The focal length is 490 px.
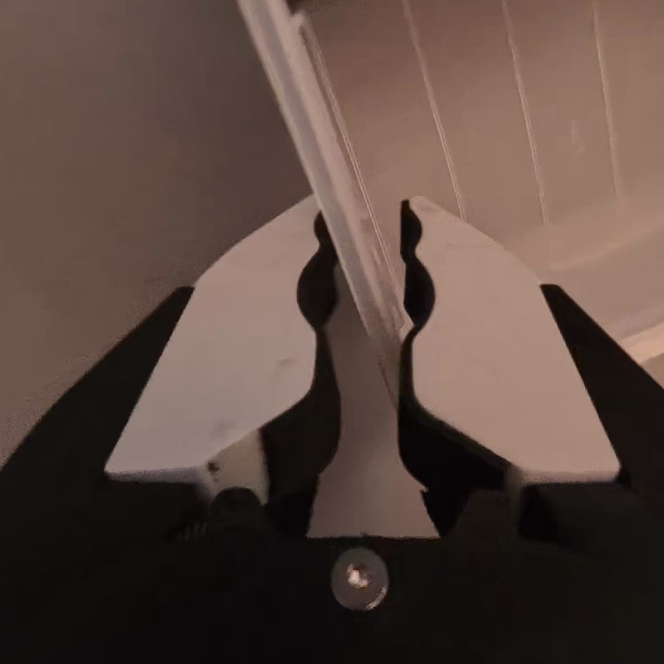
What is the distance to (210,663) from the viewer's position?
0.053 meters

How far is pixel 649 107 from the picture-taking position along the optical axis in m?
0.177

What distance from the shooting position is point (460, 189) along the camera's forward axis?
0.183 m

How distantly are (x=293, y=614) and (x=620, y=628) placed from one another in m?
0.031

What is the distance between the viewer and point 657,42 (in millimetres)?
163

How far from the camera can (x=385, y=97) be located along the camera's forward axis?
16.1 centimetres

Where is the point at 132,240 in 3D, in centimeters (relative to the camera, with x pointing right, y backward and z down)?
(-6.8, -17.5, -3.5)

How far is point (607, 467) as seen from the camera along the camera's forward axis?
66 mm

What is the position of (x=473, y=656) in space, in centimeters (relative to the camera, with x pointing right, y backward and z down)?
(1.3, -5.1, 2.8)

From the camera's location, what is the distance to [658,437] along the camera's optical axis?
6.8 centimetres

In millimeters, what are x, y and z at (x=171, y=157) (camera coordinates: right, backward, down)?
(-53, -162, -61)

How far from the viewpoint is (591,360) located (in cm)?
7.8

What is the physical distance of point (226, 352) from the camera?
0.277 feet
